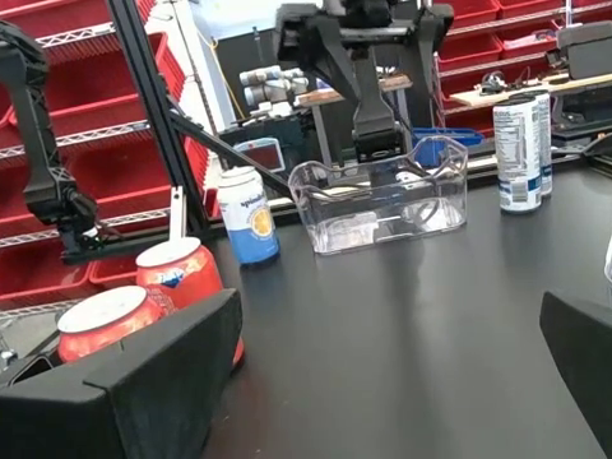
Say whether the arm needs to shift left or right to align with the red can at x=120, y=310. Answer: left
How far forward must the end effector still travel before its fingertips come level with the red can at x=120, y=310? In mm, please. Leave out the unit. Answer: 135
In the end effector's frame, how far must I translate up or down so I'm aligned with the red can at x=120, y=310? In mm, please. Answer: 86 down
